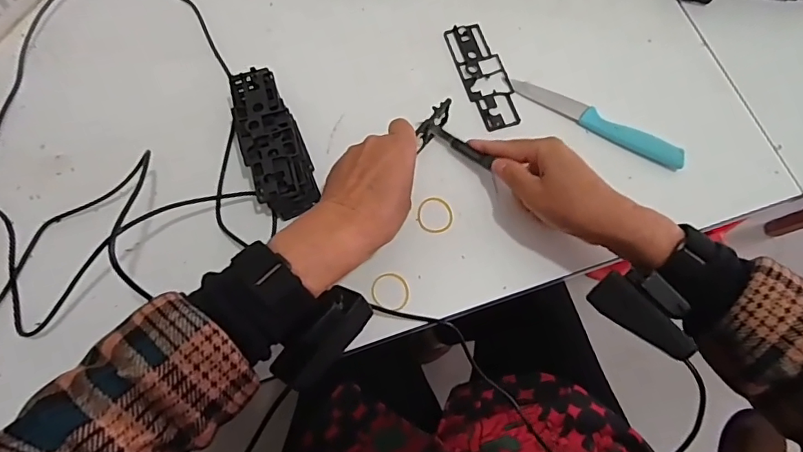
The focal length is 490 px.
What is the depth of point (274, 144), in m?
0.41
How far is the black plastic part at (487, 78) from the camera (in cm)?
48.8
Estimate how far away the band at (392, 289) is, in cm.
40.1
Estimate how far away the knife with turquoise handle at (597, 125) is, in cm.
47.5
